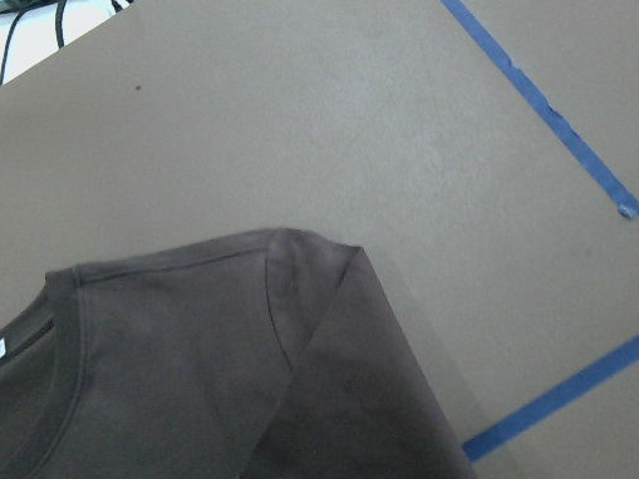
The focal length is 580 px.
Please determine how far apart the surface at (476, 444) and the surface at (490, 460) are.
Straight line: 1.0 cm.
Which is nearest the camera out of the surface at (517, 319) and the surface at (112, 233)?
The nearer one is the surface at (517, 319).
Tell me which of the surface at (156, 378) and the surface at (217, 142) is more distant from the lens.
It would be the surface at (217, 142).
